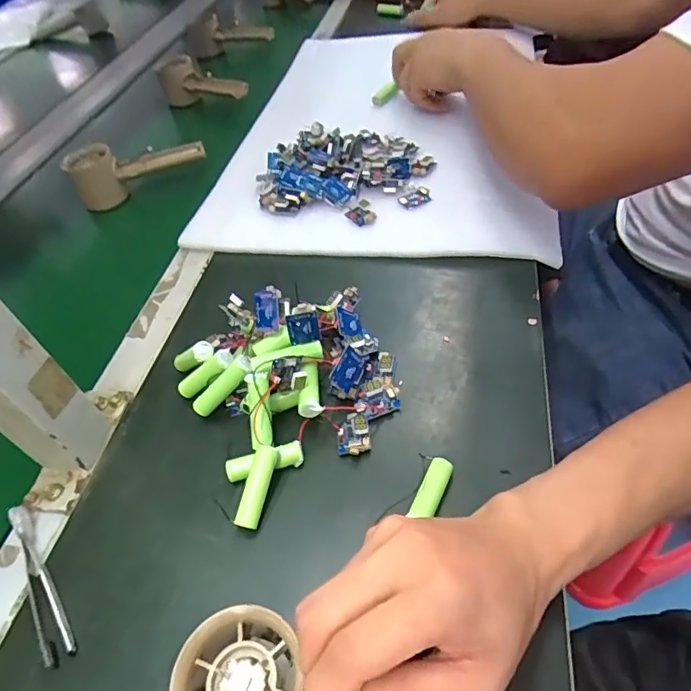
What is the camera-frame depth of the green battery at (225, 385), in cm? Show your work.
Edges: (249, 358), (196, 413)
Real size across the view ≈ 5.3 cm
Size in pixels = √((249 - 196)² + (413 - 358)²) = 76 px
Focal length ≈ 510 px
Distance = focal length · real size / size in pixels = 510 · 5.3 / 76 = 35.6 cm
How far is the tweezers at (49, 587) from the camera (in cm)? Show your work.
Edges: (17, 506), (55, 665)
Real size across the view ≈ 9.7 cm
Size in pixels = √((55 - 17)² + (665 - 506)²) = 163 px
Distance = focal length · real size / size in pixels = 510 · 9.7 / 163 = 30.3 cm
